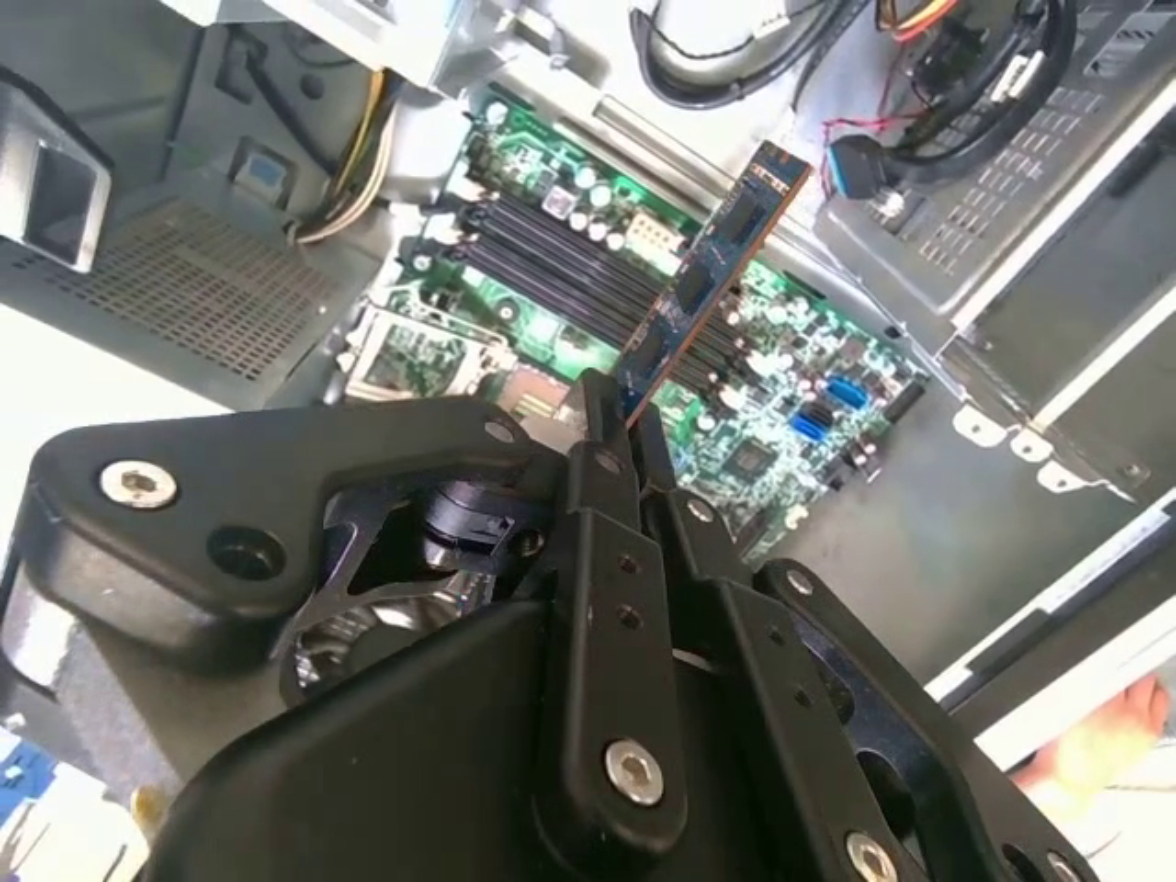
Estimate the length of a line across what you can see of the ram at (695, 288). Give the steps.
Actual span ≈ 5.4 cm
Edge pixels: (627, 388), (789, 154)
Apparent span = √((789 − 627)² + (388 − 154)²) = 285 px
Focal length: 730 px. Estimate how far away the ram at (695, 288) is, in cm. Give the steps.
Distance from the camera = focal length × actual span ÷ apparent span = 730 × 5.4 ÷ 285 = 13.8 cm
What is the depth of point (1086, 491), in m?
0.257
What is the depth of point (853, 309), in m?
0.346
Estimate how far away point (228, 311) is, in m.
0.244
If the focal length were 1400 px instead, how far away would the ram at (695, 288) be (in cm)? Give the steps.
Distance from the camera = focal length × actual span ÷ apparent span = 1400 × 5.4 ÷ 285 = 26.5 cm
